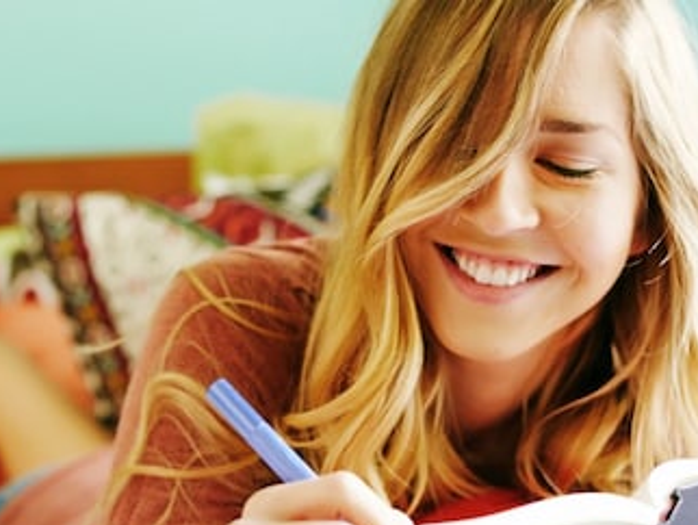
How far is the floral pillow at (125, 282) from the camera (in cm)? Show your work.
Opposite edges: (98, 422), (301, 222)
Real span ≈ 34.6 cm
Span in pixels = √((301 − 98)² + (422 − 222)²) = 285 px
Focal length ≈ 1190 px
Distance = focal length × real span ÷ span in pixels = 1190 × 34.6 ÷ 285 = 144.5 cm
